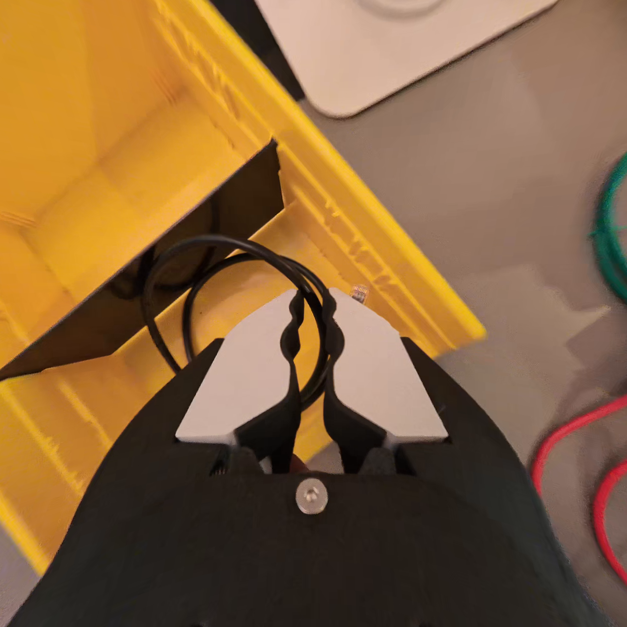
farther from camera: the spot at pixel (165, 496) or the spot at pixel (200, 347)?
the spot at pixel (200, 347)

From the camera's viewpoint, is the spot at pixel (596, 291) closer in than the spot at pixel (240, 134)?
No.

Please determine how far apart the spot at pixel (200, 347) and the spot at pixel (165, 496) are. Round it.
About 18 cm.

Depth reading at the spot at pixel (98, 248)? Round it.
That's 22 cm.

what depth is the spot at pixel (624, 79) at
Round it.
Roughly 20 cm.

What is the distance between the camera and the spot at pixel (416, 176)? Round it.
That's 21 cm.

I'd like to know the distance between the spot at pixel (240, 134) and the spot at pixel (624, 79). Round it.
Straight line: 30 cm.

